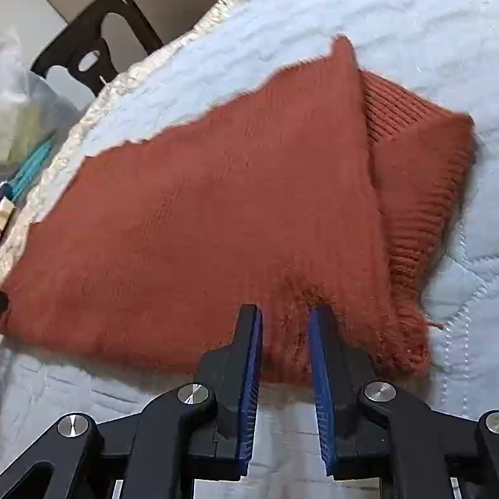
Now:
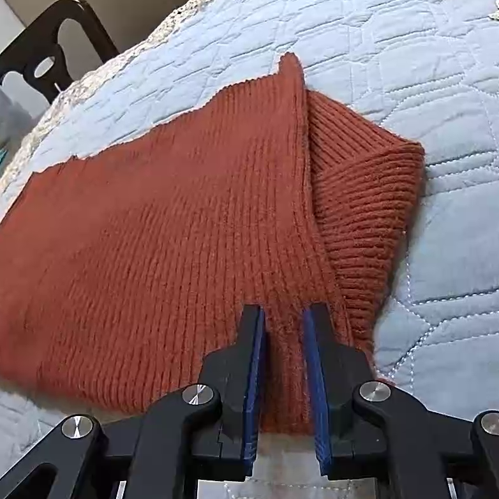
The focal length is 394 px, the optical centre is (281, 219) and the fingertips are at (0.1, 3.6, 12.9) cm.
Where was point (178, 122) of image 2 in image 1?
[235, 103]
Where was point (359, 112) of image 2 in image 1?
[409, 88]
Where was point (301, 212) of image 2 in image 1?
[359, 180]
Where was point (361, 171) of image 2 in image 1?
[414, 141]
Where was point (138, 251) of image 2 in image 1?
[202, 223]
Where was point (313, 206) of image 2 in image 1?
[371, 173]
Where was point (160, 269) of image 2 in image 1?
[226, 238]
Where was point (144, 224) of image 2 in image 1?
[203, 197]
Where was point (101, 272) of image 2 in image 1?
[159, 243]
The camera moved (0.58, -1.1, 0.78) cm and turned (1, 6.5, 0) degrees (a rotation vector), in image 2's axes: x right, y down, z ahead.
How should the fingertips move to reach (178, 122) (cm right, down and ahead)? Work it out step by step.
In image 1: (235, 103)
Lens distortion: small
With the camera's turn undone = (235, 103) rotated by (-1, -6.5, 0) degrees = (189, 108)
Shift in y = 108 - 122 = -14 px
Pixels from centre = 108 - 219 = -111 px
Depth = (focal length · move down - pixels from centre · move ahead) / shift = (394 · (-1.1) - (-111) · 0.78) / (-14) = (-433.4 - (-86.58)) / (-14) = -346.82 / (-14) = 24.8 cm
Right of the camera ≈ -6.7 cm
Down from the camera ≈ -6.4 cm
From the fingertips = (right, down, depth) - fingertips = (-6.7, -6.4, 24.8) - (0.1, 3.6, 12.9) = (-6.8, -10.0, 11.9) cm
Would the fingertips close on that exact spot? no
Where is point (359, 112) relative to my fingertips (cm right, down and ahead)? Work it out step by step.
In image 1: (409, 88)
Lens distortion: too large to triangulate
Depth ≈ 19.5 cm
Right of the camera ≈ 4.0 cm
Down from the camera ≈ -5.5 cm
From the fingertips = (right, down, depth) - fingertips = (4.0, -5.5, 19.5) - (0.1, 3.6, 12.9) = (3.9, -9.1, 6.6) cm
Would the fingertips close on that exact spot? no
